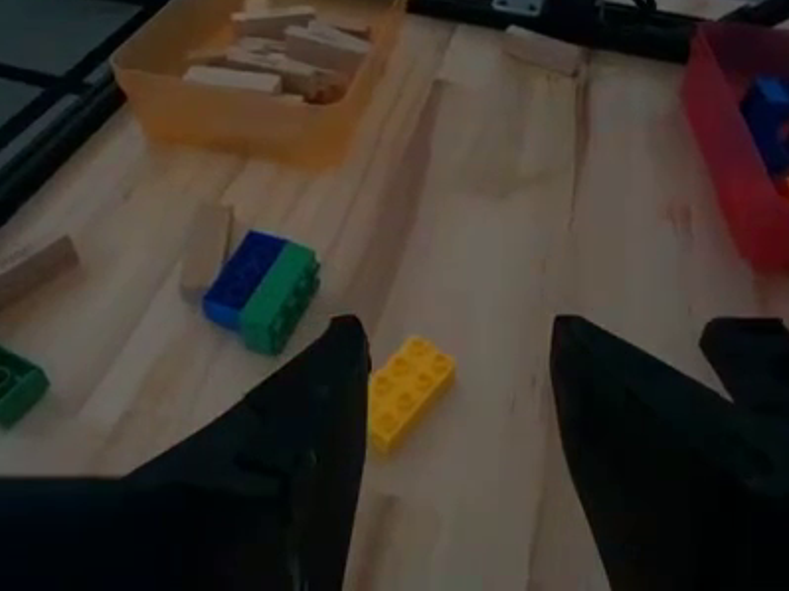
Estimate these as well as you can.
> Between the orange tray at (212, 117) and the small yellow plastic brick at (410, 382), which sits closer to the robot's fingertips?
the small yellow plastic brick
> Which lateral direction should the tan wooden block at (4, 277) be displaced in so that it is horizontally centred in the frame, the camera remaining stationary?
right
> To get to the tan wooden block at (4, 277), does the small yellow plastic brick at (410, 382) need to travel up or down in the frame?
up
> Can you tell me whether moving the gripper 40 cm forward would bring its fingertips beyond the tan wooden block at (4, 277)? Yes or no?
yes
